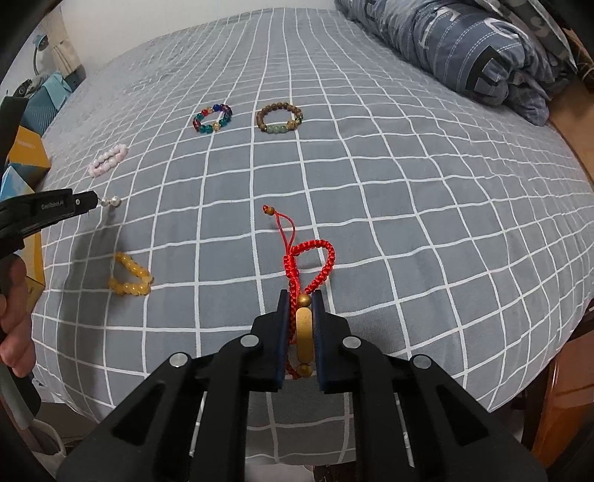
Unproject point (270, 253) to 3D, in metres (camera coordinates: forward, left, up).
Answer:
(0.172, 0.025, -0.009)

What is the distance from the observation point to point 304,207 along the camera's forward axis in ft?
0.628

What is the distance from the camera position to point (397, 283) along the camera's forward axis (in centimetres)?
16.0

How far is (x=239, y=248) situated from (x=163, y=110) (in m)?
0.328

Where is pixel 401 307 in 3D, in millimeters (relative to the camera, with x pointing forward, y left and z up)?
(150, -71, -48)

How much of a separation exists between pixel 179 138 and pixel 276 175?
0.512 ft

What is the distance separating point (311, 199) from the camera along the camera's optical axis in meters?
0.195

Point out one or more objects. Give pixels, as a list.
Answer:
- red braided cord bracelet (310, 260)
- yellow bead bracelet (130, 274)

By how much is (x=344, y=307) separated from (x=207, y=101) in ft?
1.163

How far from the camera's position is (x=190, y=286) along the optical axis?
0.158 metres

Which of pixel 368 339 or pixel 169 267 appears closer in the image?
pixel 368 339

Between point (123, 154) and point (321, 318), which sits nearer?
point (321, 318)

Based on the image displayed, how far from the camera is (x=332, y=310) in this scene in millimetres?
151

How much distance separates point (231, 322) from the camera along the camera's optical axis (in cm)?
14.5

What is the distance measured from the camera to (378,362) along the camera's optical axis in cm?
6.2

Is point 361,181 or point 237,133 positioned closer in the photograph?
point 361,181

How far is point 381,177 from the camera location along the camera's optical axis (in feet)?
0.679

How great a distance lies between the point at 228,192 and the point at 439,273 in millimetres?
196
